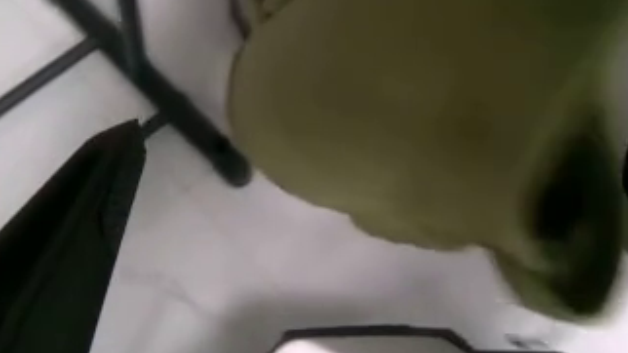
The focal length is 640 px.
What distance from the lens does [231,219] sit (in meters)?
0.83

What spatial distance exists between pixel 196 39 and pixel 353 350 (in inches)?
20.49

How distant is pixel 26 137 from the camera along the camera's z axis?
81.1 cm

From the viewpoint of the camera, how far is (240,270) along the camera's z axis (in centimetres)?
81.2

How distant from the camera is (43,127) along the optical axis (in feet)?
2.69

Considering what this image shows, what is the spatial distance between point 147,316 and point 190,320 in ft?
0.17

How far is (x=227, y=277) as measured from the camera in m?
0.81

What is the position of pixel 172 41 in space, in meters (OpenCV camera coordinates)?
(-0.197, -0.188, 0.879)

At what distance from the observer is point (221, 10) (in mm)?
900

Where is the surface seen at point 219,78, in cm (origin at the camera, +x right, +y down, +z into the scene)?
(-13.0, -13.5, 87.1)

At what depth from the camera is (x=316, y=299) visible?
2.684 ft

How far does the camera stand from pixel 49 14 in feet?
2.85

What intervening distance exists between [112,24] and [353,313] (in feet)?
1.66

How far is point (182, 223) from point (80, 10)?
0.32 m

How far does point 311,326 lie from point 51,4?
564 mm

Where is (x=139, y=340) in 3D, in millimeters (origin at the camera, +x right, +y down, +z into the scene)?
(-208, 196, 766)

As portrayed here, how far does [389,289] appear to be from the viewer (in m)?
0.84
